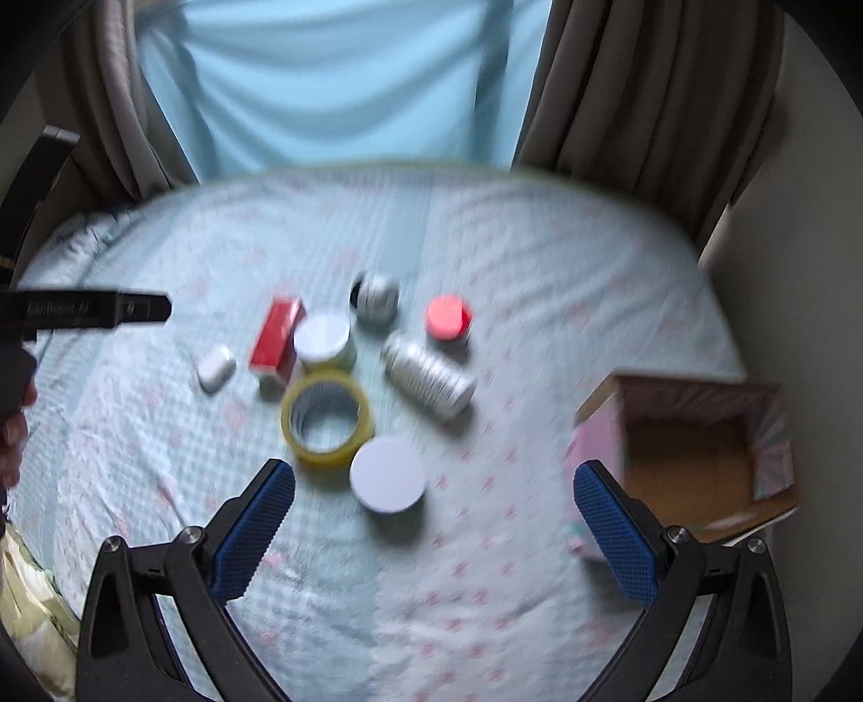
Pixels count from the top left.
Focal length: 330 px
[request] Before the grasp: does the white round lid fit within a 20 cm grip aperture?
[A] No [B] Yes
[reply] B
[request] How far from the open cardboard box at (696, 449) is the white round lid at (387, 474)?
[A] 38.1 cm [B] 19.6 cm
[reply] A
